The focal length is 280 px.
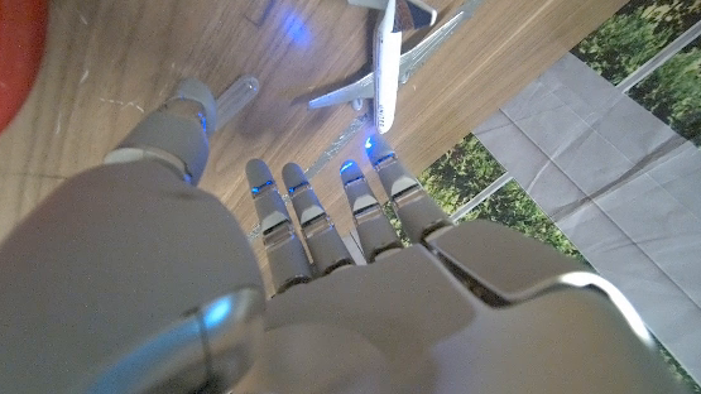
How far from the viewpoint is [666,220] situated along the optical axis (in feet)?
1.157

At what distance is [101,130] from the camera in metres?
0.140

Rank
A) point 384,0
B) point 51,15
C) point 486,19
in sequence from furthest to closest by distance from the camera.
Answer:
point 486,19 > point 384,0 > point 51,15

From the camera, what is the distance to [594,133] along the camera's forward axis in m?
0.391

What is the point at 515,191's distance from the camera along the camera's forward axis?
43.3 centimetres

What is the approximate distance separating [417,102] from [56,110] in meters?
0.272

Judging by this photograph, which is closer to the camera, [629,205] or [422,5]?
[422,5]

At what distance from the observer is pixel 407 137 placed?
13.81 inches

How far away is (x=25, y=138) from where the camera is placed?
12.3 cm

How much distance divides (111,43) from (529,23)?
1.116ft

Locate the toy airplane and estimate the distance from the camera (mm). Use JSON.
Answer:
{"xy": [380, 52], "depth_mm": 180}

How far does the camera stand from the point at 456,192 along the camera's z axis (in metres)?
0.476

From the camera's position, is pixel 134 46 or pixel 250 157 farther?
pixel 250 157

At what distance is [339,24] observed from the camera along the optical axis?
170 millimetres

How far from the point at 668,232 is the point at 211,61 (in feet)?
1.625

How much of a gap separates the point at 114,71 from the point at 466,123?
0.408m

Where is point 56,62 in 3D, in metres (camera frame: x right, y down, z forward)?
(-0.120, -0.050, 0.109)

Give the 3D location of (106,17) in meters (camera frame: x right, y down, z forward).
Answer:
(-0.097, -0.065, 0.107)
